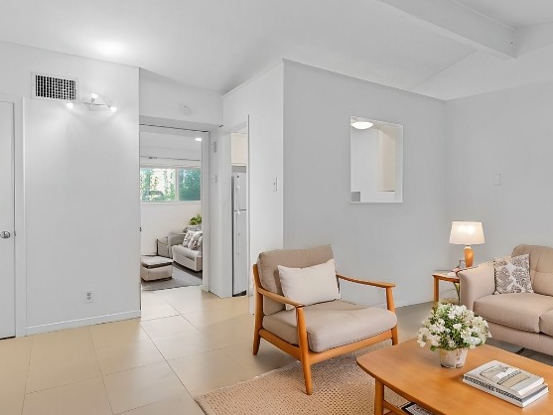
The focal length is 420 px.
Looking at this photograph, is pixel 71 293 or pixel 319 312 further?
pixel 71 293

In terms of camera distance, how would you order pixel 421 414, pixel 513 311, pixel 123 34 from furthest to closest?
1. pixel 123 34
2. pixel 513 311
3. pixel 421 414

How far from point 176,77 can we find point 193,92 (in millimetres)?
356

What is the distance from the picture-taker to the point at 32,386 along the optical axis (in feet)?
10.9

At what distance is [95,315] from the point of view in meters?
4.70

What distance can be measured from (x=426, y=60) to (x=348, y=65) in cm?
95

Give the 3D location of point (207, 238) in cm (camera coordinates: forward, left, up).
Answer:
(592, 85, -41)

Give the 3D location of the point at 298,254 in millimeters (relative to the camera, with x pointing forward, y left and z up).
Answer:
(3759, -237, -412)

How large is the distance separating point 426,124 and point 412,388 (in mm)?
3544

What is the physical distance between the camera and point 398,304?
4725 mm

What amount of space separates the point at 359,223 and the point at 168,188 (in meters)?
5.71

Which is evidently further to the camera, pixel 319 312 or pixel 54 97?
pixel 54 97

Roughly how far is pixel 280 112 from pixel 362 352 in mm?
2311

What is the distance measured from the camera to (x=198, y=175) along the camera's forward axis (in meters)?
9.49

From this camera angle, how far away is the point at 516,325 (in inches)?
122

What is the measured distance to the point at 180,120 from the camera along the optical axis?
17.1 ft

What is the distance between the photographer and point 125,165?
473cm

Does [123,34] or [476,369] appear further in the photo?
[123,34]

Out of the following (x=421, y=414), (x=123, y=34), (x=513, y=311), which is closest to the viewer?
(x=421, y=414)

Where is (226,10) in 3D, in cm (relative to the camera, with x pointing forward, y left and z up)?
(357, 37, 164)

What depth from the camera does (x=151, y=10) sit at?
3624 millimetres

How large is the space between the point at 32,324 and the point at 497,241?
15.5ft

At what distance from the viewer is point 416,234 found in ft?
15.7
